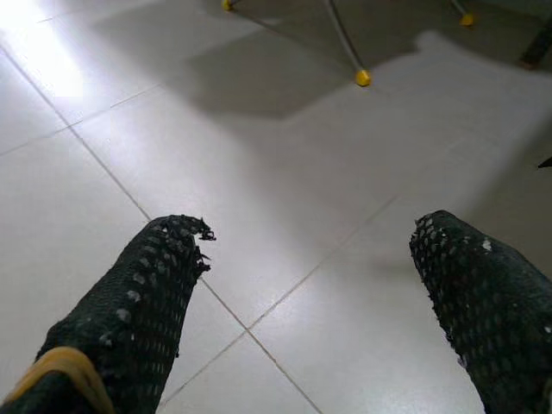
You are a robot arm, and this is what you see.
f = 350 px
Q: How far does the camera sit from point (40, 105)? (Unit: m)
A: 0.819
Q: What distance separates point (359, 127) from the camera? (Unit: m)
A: 0.757
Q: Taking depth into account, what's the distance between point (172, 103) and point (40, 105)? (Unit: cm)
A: 30.9
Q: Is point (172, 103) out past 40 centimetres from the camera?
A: yes
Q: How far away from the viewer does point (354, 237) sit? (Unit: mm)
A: 584
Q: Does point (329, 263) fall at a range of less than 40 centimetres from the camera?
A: no
